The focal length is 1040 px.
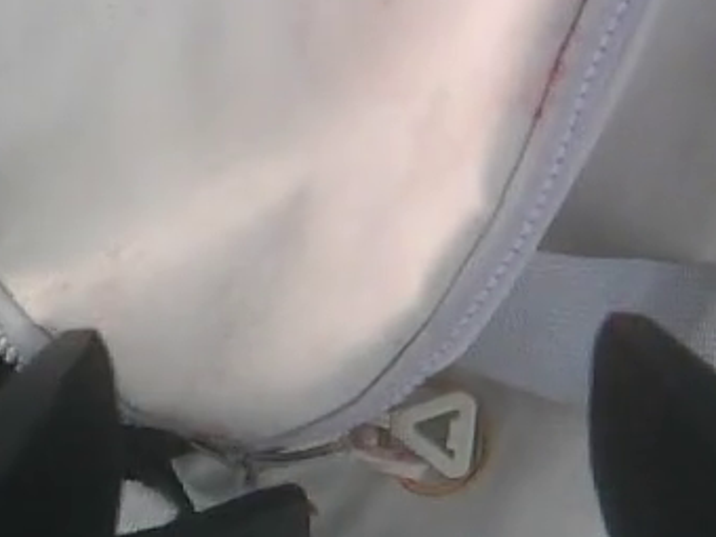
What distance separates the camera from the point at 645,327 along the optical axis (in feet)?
0.381

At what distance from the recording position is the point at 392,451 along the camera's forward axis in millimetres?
286

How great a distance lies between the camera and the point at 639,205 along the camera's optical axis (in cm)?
25.0

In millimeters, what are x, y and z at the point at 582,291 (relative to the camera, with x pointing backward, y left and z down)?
(-249, -53, 5)

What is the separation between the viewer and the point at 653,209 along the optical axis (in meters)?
0.249

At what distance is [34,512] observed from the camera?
9.6 centimetres

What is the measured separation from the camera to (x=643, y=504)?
4.23 inches

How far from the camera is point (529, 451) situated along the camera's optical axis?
28.1cm

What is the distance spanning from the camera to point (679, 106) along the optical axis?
240 mm

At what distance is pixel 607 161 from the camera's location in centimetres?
25.2
